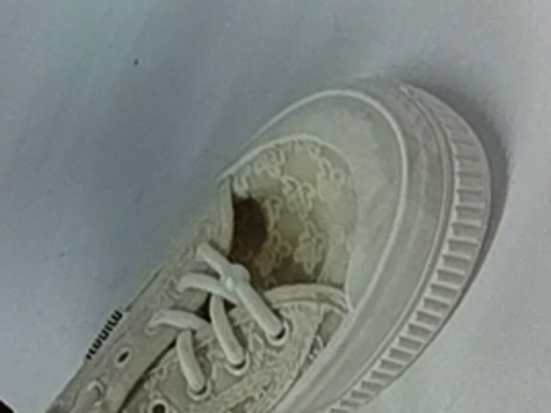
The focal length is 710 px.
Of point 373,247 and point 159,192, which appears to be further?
point 159,192

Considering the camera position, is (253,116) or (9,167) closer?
(253,116)

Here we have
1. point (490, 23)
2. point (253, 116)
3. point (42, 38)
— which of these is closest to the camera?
point (490, 23)

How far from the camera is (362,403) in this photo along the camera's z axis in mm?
246

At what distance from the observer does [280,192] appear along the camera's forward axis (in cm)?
23.9

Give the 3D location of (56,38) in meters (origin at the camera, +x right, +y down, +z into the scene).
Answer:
(-0.153, -0.118, 0.471)

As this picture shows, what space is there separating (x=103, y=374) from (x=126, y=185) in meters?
0.156

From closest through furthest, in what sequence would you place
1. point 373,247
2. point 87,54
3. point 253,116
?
point 373,247 → point 253,116 → point 87,54

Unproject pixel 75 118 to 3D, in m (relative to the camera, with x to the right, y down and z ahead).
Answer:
(-0.124, -0.054, 0.423)

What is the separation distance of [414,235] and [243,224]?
0.212 feet

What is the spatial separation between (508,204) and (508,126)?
2.9 cm

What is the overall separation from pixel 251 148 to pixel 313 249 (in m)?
0.048

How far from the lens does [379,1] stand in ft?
0.970

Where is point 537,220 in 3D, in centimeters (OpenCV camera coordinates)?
(8.8, 0.5, 22.7)

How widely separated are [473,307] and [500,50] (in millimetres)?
95

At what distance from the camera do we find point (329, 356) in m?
0.215

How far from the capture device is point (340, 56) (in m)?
0.301

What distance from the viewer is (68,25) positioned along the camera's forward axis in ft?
1.526

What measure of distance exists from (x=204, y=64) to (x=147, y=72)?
46 millimetres

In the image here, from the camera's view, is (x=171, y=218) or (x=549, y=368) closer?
(x=549, y=368)

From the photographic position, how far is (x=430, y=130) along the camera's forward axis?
214mm

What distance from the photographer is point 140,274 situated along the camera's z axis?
0.344 metres

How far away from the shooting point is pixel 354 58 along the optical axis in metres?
0.295
